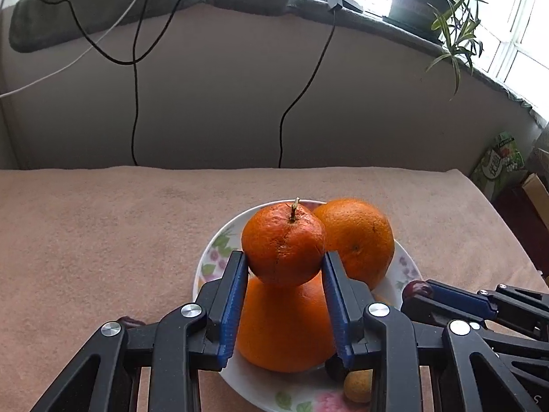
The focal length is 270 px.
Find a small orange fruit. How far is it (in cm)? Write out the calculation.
Location: (284, 238)
Endpoints: (270, 205), (301, 283)
Span in pixels = √((301 − 270)² + (283 − 205)²) = 84 px
Real span ≈ 3.8 cm
Distance from the camera = focal length × real span ÷ span in pixels = 270 × 3.8 ÷ 84 = 12.2 cm
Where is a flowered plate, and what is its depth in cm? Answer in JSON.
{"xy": [308, 397], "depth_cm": 12.7}
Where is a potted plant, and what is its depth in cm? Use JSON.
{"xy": [439, 2], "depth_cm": 33.7}
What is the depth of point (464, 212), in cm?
34.7
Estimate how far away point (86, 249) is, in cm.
17.9
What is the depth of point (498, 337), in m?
0.092
